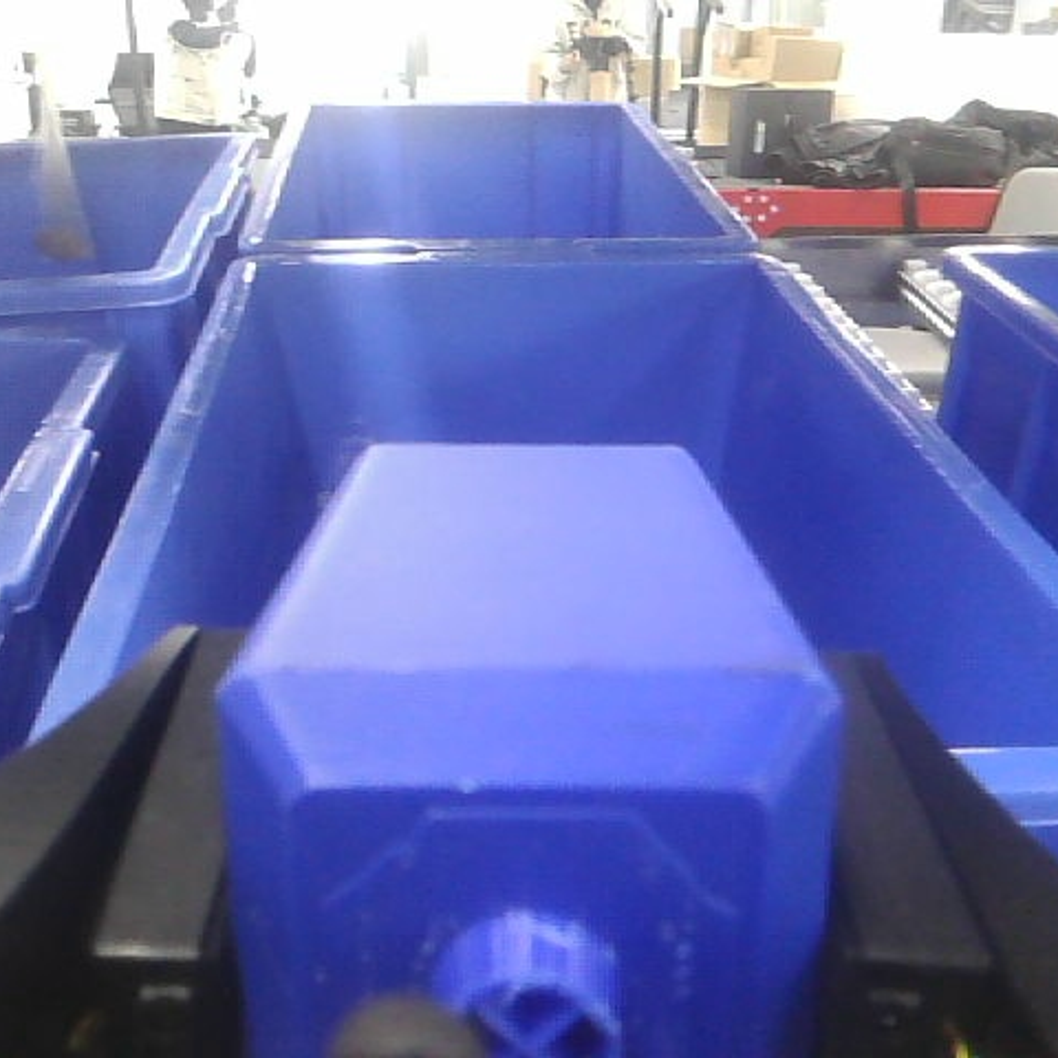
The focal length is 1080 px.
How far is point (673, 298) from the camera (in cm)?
70.4
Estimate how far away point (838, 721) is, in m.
0.076
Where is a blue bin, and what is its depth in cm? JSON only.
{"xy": [439, 175], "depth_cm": 110.4}
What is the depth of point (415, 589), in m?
0.088
